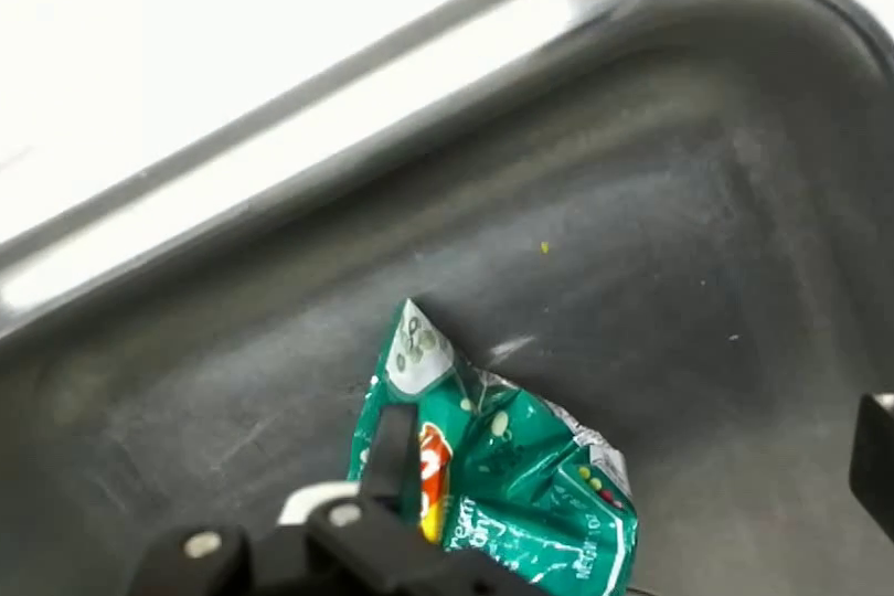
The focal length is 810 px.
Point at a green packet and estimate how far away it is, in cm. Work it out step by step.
Location: (519, 495)
Edges: (369, 384), (629, 569)
Apparent span = sqrt((629 - 369)^2 + (569 - 384)^2) = 319 px
Actual span: about 13.7 cm
Distance from the camera = focal length * actual span / apparent span = 810 * 13.7 / 319 = 34.8 cm
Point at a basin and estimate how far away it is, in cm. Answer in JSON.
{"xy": [667, 235], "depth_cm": 34.1}
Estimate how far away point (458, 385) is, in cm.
34.3
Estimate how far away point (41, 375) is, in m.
0.353
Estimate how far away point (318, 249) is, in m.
0.353
